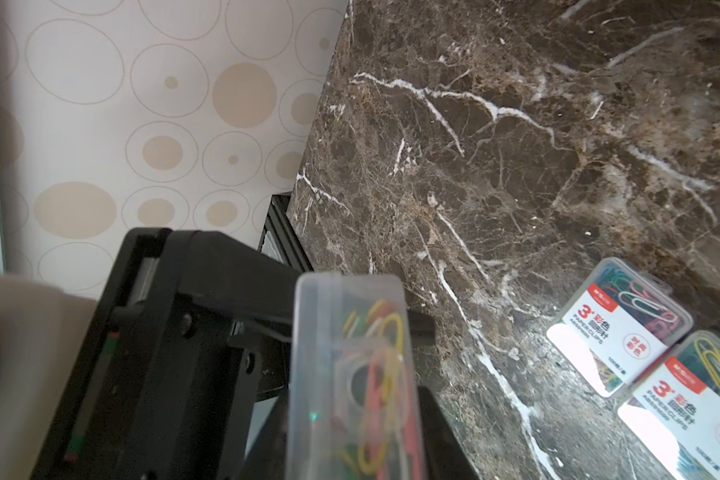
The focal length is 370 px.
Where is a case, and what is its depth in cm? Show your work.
Location: (355, 412)
Endpoints: (289, 401), (418, 401)
Size in pixels = 418 − 289 = 129 px
Actual size ≈ 2.5 cm
Distance from the camera = focal length × actual size / size in pixels = 370 × 2.5 / 129 = 7.2 cm
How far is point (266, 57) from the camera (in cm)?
58.9
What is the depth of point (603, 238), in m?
0.249
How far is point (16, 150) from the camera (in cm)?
50.0
